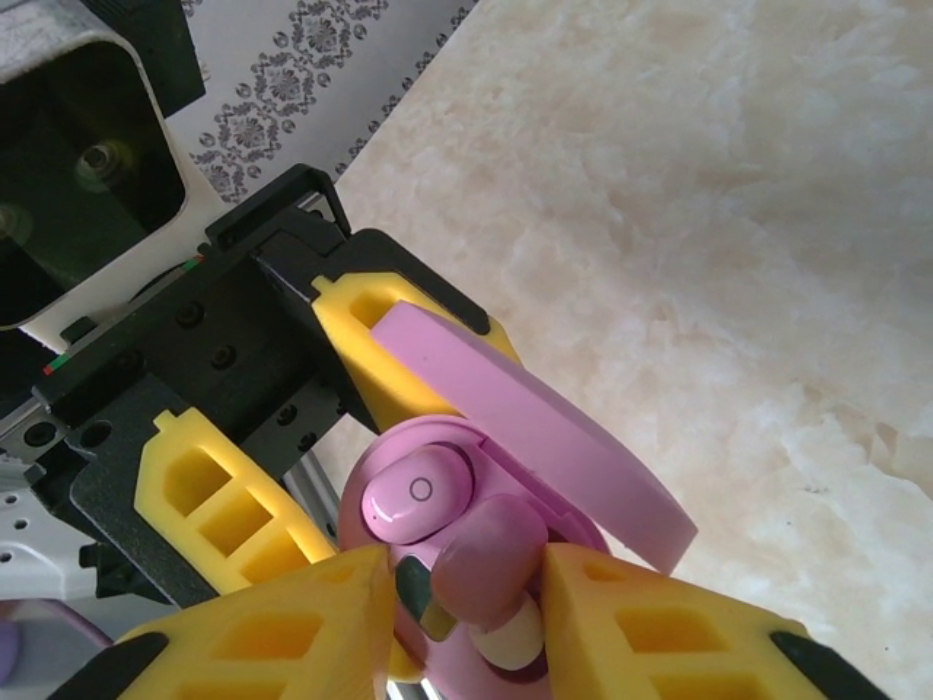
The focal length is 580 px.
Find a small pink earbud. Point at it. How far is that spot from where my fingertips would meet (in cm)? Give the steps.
Where the fingertips would meet: pixel (470, 572), depth ~ 9.3 cm
Small pink earbud: pixel (423, 492), depth ~ 10.1 cm
Ahead = object depth - fingertip depth = 10.1 - 9.3 = 0.8 cm
Right of the fingertips ~ -0.8 cm
Down from the fingertips ~ -1.1 cm
Total distance = sqrt(ahead**2 + right**2 + down**2) = sqrt(0.8**2 + (-0.8)**2 + (-1.1)**2) = 1.6 cm
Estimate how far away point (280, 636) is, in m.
0.072
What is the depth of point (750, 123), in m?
0.364
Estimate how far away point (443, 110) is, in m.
0.534
